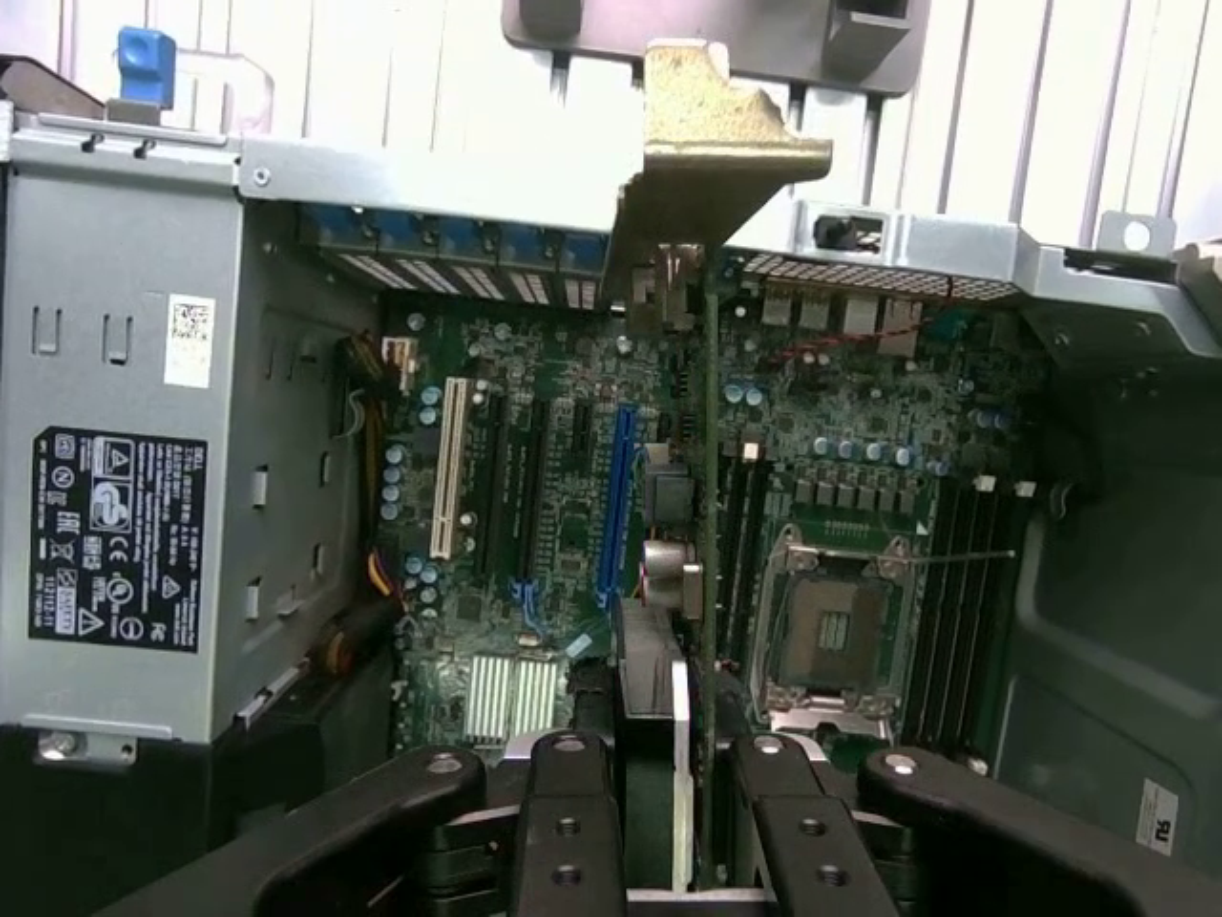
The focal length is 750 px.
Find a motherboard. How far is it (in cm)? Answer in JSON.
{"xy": [545, 482], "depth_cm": 36.8}
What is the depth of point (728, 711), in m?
0.125
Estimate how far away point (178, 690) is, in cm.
22.6
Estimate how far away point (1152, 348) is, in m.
0.259
